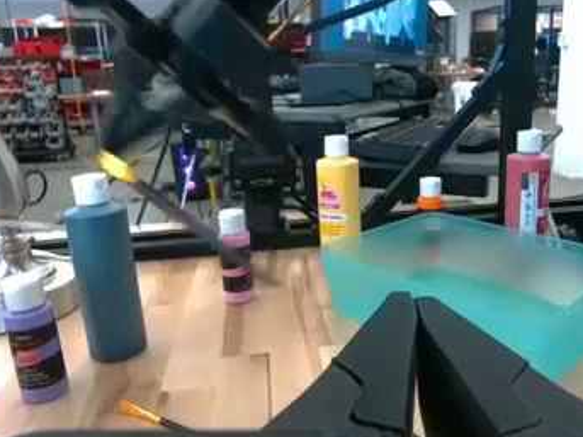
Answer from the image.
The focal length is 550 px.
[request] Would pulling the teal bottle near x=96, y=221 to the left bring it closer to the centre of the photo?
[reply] no
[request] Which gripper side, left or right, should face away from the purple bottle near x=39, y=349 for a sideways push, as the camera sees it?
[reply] right
